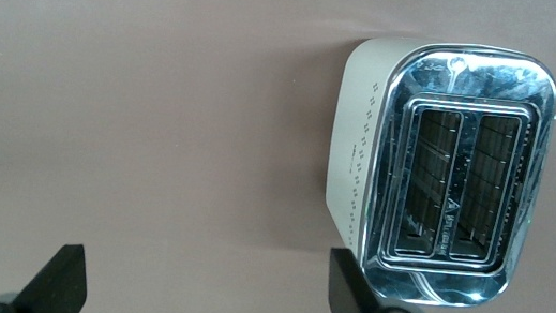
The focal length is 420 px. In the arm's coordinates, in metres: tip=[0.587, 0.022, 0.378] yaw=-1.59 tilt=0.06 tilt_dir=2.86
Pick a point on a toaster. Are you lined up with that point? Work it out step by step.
Toaster: at (450, 169)
Spot straight below the gripper: (232, 101)
Gap right in the image ≈ 0.198 m
Gap up in the image ≈ -0.034 m
Image right, in the arm's axes = (cos(yaw), sin(yaw)) = (cos(-1.59), sin(-1.59)) = (-0.019, -1.000)
Image up, in the arm's axes = (-sin(yaw), cos(yaw)) = (1.000, -0.019)
Move = gap right × image right + gap up × image up = 0.198 × (-0.019, -1.000) + (-0.034) × (1.000, -0.019) = (-0.038, -0.197) m
Target = tip + move = (0.587, 0.022) + (-0.038, -0.197) = (0.549, -0.175) m
Length of the move = √((-0.038)² + (-0.197)²) = 0.201 m
Lined up (within 0.02 m)? 0.201 ≥ 0.02, so no
